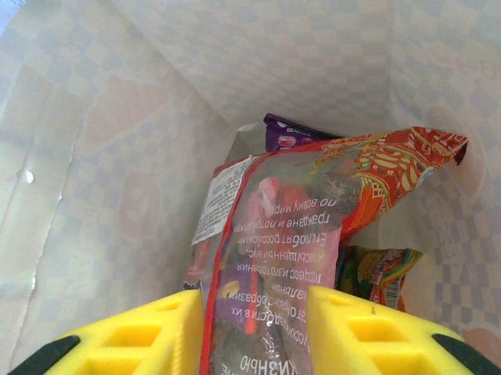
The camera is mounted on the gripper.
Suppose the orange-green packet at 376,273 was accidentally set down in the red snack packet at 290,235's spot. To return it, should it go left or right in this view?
Right
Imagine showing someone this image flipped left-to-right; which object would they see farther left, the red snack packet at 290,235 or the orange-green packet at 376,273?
The orange-green packet
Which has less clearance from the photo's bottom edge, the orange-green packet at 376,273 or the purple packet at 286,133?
The orange-green packet
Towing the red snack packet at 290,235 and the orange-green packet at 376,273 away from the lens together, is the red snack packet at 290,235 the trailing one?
Yes
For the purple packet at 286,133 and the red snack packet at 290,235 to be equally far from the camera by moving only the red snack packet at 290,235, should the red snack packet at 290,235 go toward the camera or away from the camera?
Away from the camera
